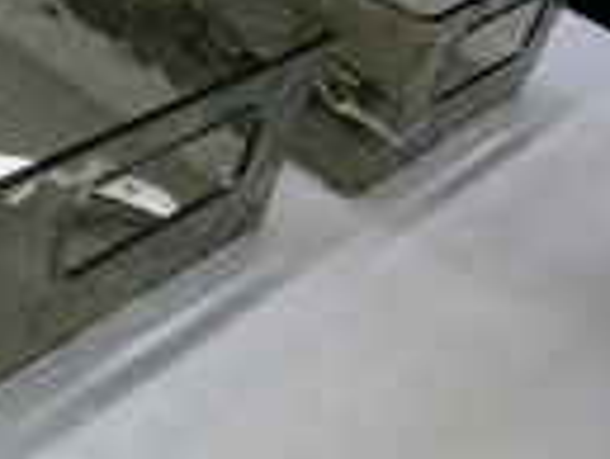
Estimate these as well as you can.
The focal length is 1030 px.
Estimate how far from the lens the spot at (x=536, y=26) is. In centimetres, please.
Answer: 45.7 centimetres or so.
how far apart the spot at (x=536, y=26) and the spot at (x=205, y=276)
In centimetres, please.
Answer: Around 20.3 centimetres, point to point.
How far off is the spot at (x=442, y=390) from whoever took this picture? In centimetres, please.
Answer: About 32.8 centimetres.
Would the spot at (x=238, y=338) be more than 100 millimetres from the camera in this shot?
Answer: Yes.
